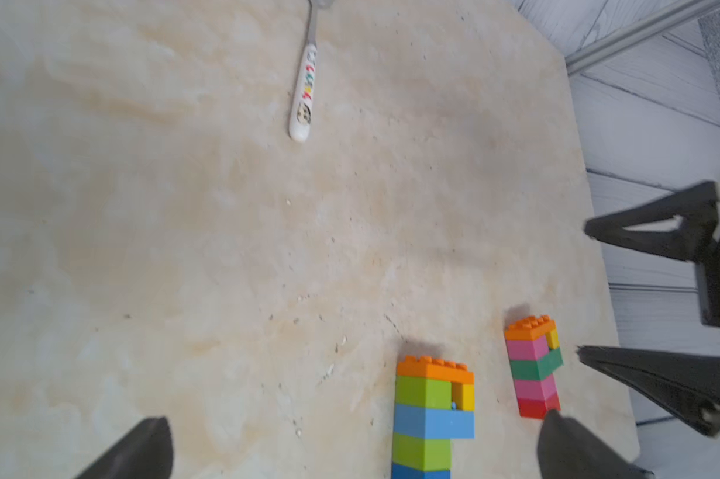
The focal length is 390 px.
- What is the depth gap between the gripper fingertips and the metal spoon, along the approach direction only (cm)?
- The metal spoon is 28.2 cm ahead.
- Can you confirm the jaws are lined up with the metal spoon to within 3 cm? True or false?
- false
